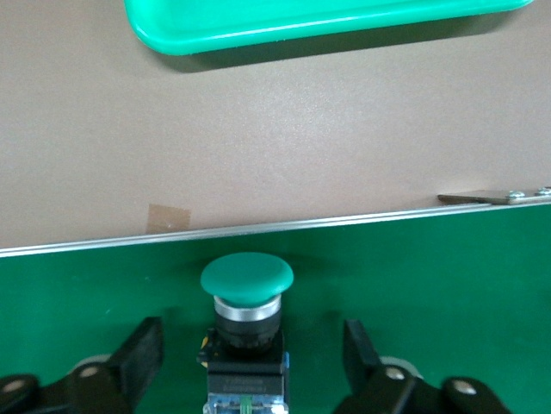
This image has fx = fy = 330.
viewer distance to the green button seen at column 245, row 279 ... 5 in
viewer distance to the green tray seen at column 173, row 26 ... 8 in
